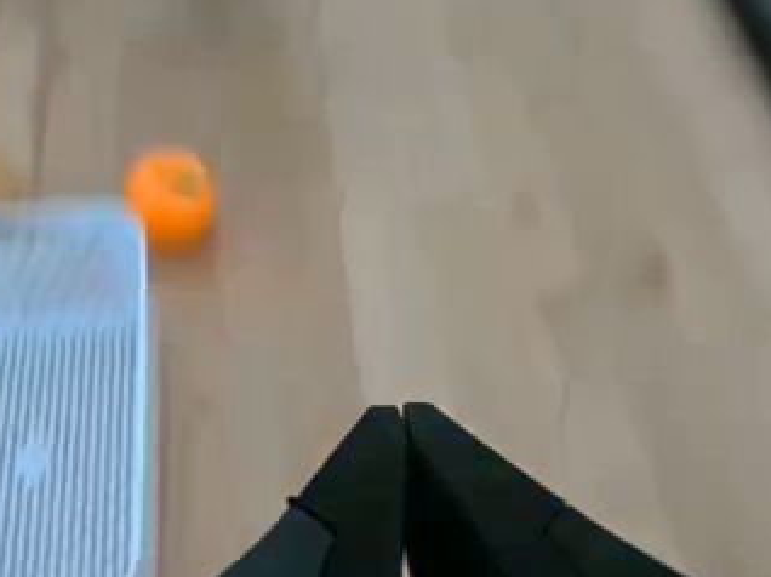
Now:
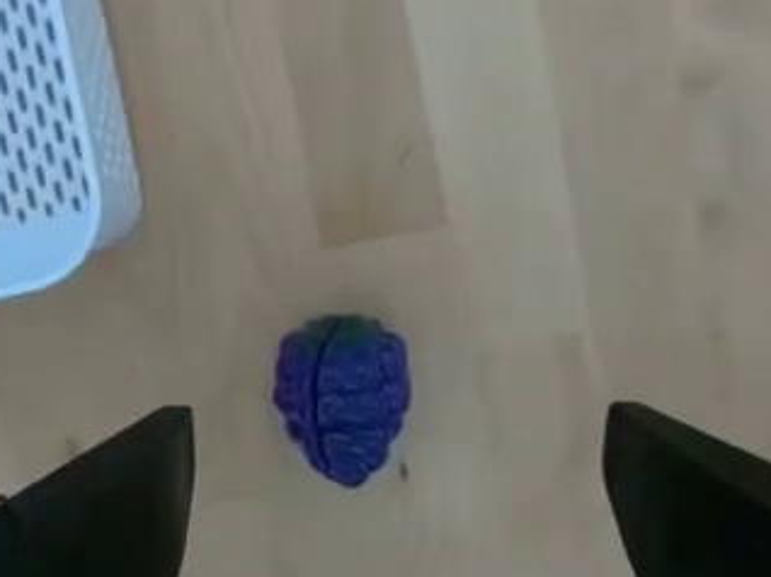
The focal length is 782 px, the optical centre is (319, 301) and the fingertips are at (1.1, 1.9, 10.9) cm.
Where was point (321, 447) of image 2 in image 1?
out of view
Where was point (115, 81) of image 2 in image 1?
[156, 489]
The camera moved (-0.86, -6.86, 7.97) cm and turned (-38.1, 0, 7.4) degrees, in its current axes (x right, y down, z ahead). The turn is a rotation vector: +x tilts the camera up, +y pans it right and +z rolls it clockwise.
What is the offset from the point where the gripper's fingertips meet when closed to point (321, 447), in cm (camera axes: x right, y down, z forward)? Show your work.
Same point in image 1: out of view, so can't triangulate
Depth ≈ 26.6 cm
Right of the camera = (x - centre x) · depth / focal length = (321 - 319) · 26.6 / 782 = 0.1 cm
Down from the camera = (y - centre y) · depth / focal length = (447 - 301) · 26.6 / 782 = 5.0 cm
From the fingertips = (right, down, depth) - fingertips = (0.1, 5.0, 26.6) - (1.1, 1.9, 10.9) = (-1.0, 3.1, 15.7) cm
Would the fingertips close on that exact spot? no
